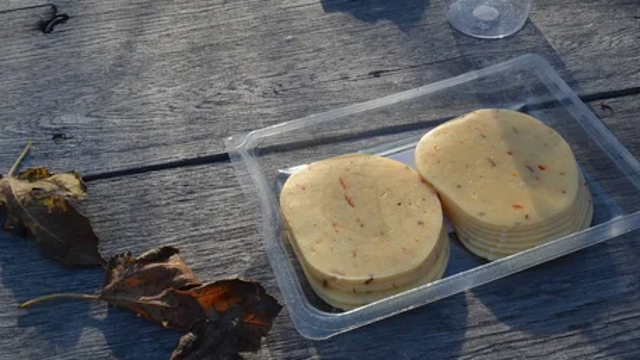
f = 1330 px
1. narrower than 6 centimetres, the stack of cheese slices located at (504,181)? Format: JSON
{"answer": false}
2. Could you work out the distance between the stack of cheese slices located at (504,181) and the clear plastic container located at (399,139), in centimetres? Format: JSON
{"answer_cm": 8.1}
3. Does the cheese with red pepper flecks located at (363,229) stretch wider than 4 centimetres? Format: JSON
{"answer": true}
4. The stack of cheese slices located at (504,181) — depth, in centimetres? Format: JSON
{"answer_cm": 63.7}
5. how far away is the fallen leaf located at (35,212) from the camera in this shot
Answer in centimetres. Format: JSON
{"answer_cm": 65.5}
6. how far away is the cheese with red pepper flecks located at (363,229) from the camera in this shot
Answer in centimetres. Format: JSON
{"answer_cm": 62.1}
